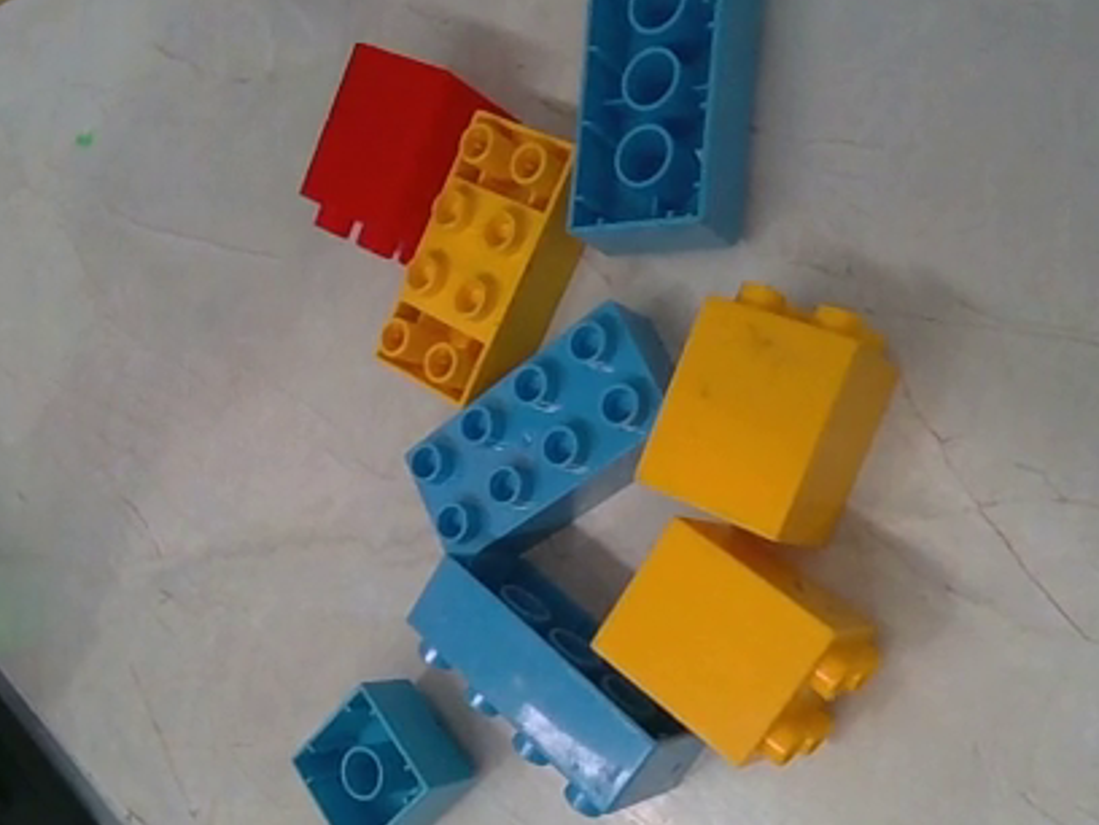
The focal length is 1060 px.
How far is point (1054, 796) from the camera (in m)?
0.194
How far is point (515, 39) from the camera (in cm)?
26.4
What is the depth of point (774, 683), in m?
0.191
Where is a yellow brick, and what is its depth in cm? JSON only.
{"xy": [777, 397], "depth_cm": 19.3}
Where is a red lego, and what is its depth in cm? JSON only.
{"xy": [400, 114], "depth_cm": 24.4}
